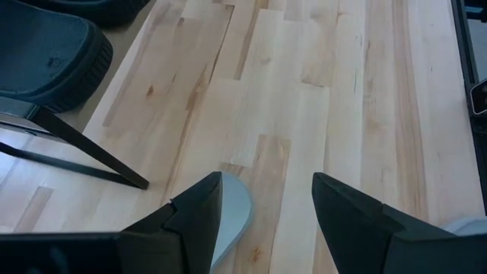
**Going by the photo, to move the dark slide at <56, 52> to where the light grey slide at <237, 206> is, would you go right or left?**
Right

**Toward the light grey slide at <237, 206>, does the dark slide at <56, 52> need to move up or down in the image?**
Down

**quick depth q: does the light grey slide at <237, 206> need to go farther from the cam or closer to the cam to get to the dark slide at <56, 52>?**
Closer

